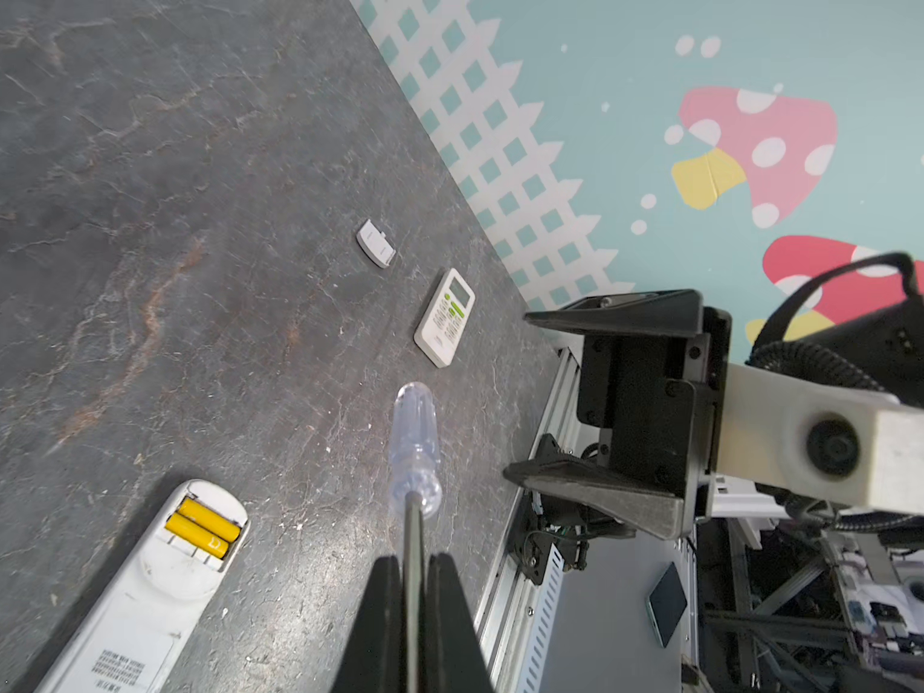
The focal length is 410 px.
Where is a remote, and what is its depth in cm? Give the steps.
Position in the image: (150, 589)
Edges: (100, 594), (181, 650)
Span in the image = sqrt((181 - 100)^2 + (650 - 594)^2) = 98 px
Actual span: about 5.6 cm
Depth = focal length * actual span / span in the image = 410 * 5.6 / 98 = 23.4 cm
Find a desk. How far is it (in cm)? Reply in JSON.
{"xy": [11, 251], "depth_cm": 25.3}
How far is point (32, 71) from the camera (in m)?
0.289
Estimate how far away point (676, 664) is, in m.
0.708
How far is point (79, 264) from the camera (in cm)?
27.6
